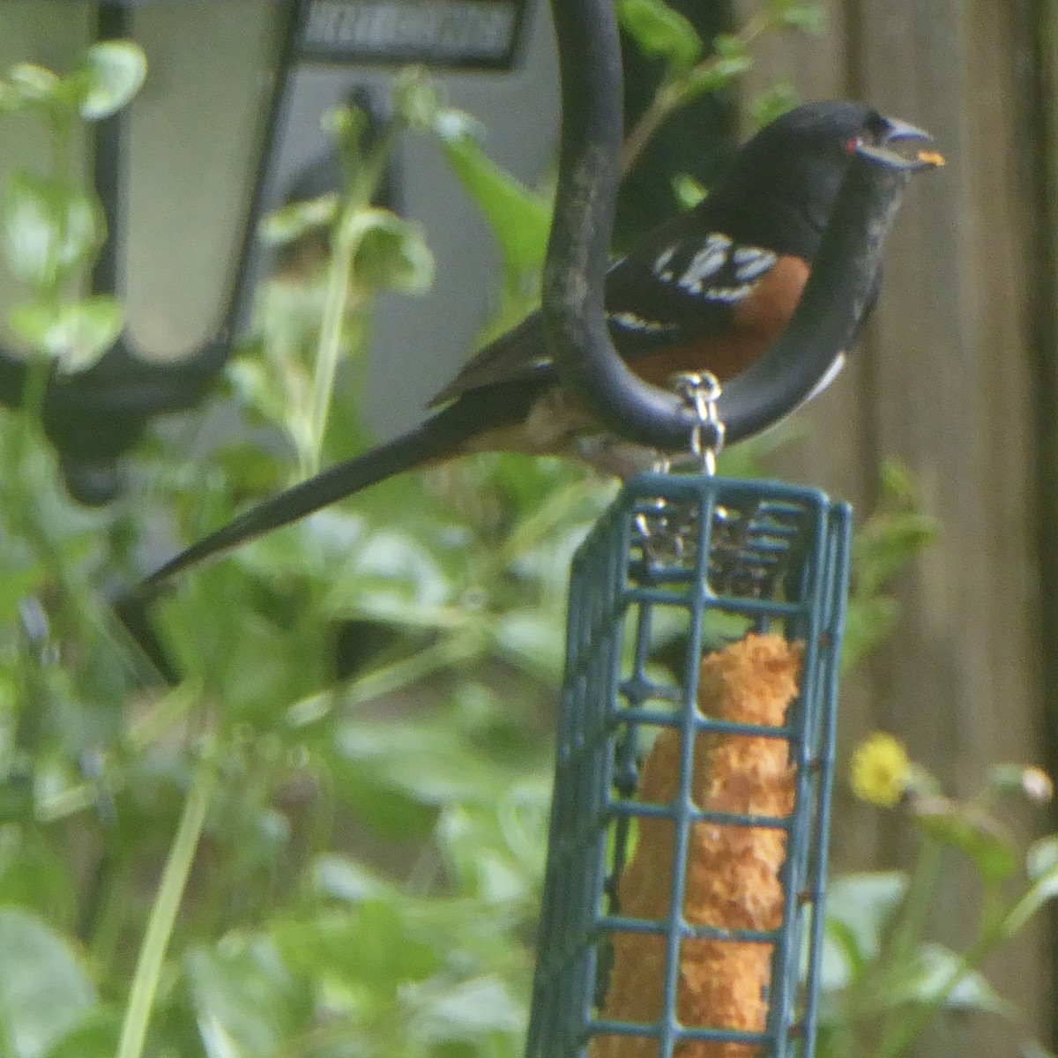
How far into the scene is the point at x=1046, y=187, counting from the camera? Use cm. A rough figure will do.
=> Maybe 79 centimeters.
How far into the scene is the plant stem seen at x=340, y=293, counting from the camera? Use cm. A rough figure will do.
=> Maybe 66 centimeters.
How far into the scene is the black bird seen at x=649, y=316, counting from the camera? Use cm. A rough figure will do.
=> Maybe 61 centimeters.
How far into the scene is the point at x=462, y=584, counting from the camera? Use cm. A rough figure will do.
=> Maybe 68 centimeters.
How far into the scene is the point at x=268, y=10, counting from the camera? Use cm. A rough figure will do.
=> Maybe 61 centimeters.
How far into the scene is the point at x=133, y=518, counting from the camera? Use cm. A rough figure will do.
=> Maybe 68 centimeters.
